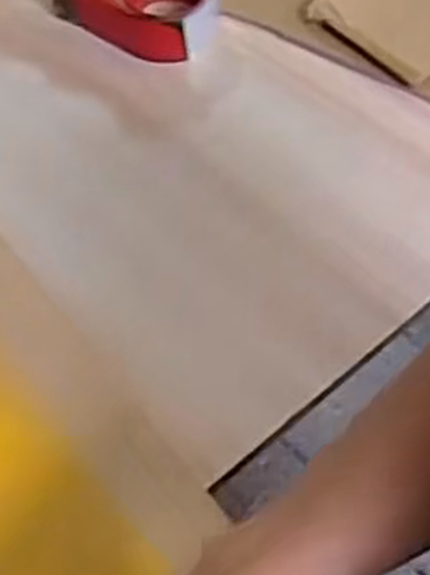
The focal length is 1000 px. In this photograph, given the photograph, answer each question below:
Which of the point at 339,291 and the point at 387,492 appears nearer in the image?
the point at 387,492

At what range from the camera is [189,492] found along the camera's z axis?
0.622m

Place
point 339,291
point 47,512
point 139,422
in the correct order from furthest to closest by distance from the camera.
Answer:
point 339,291 → point 139,422 → point 47,512

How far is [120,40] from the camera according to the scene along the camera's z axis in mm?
1005

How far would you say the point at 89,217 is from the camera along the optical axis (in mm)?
865

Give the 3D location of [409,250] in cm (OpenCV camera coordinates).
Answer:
(16.2, -3.1, 83.1)

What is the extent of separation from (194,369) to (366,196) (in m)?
0.241

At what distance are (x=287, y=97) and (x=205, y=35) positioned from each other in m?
0.115

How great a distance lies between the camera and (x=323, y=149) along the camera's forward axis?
919 millimetres

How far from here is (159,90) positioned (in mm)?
981

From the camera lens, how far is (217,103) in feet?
3.144

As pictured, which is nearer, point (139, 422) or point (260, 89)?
point (139, 422)

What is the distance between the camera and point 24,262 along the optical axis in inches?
31.35

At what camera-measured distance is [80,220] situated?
2.820 ft

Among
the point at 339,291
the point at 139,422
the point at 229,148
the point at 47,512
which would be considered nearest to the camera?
the point at 47,512

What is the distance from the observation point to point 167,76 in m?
0.989

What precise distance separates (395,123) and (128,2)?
29.9 cm

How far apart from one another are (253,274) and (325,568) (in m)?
0.442

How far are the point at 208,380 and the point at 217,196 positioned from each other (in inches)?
8.05

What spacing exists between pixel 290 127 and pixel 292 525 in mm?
582

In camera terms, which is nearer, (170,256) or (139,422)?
(139,422)

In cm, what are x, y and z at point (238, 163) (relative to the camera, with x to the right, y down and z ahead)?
(2.1, -11.3, 91.3)

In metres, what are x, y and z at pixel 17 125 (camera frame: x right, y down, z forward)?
(-0.185, -0.151, 0.934)
